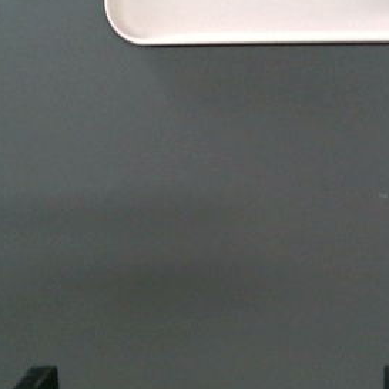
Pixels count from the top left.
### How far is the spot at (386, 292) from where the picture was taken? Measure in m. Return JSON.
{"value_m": 0.526}

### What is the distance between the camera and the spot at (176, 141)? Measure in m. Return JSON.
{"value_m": 0.527}

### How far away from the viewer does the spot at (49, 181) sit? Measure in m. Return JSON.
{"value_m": 0.561}

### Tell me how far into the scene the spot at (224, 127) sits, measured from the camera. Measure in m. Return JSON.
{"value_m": 0.516}

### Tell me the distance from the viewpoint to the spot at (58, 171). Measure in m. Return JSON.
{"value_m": 0.556}

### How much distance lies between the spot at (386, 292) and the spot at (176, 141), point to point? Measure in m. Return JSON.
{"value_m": 0.254}

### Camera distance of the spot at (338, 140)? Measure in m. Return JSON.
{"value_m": 0.499}

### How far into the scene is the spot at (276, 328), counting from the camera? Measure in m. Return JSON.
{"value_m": 0.557}

